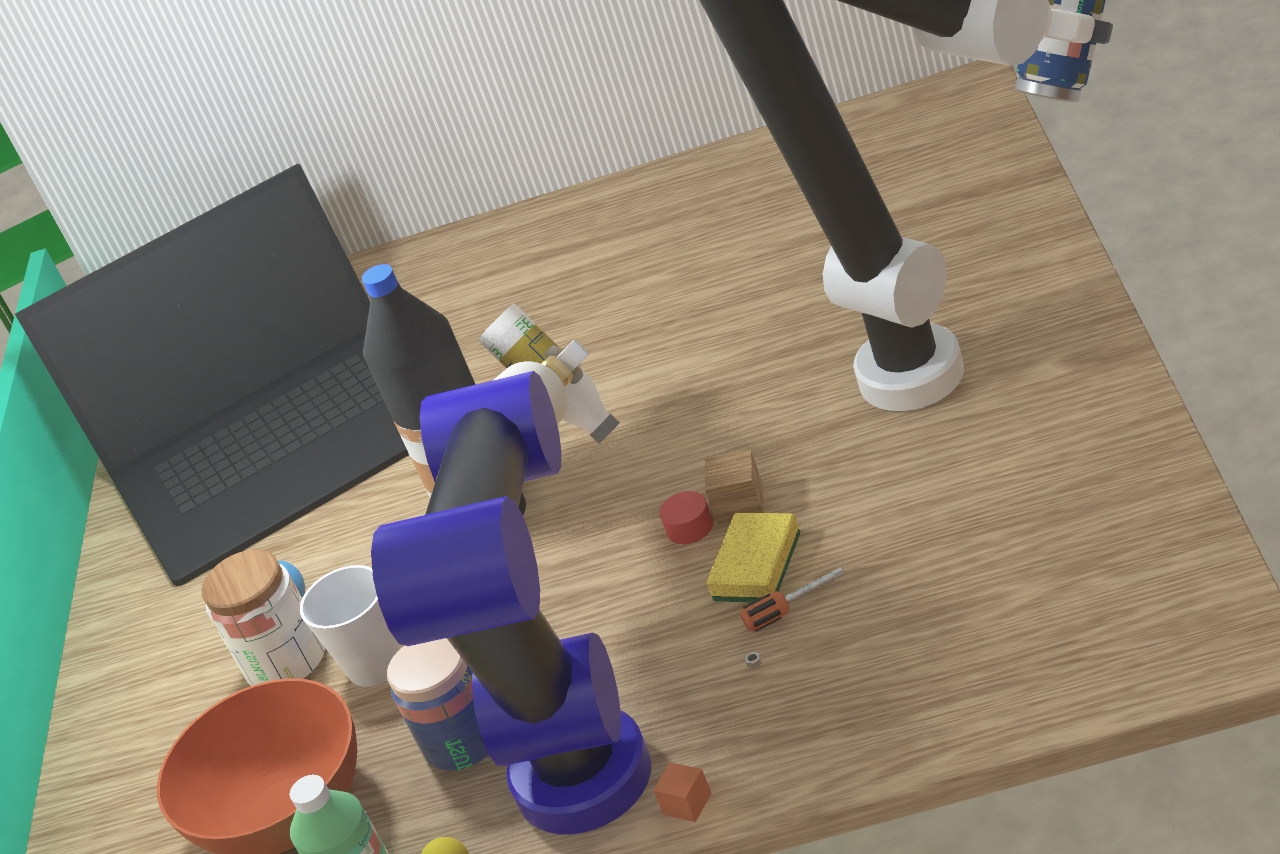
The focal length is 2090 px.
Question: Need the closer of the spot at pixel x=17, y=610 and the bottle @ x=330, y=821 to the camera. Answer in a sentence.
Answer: Comparing the spot at pixel x=17, y=610 and the bottle @ x=330, y=821, the smaller distance from the camera belongs to the bottle @ x=330, y=821.

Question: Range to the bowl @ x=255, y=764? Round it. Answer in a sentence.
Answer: The bowl @ x=255, y=764 appears at a camera distance of 1.9 metres.

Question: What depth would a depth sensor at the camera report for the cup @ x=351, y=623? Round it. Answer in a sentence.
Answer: The photo places the cup @ x=351, y=623 at a depth of 1.9 metres.

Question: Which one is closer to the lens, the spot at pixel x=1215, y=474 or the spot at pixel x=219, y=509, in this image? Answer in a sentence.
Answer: Measured from the camera, the closer of the spot at pixel x=1215, y=474 and the spot at pixel x=219, y=509 is the spot at pixel x=1215, y=474.

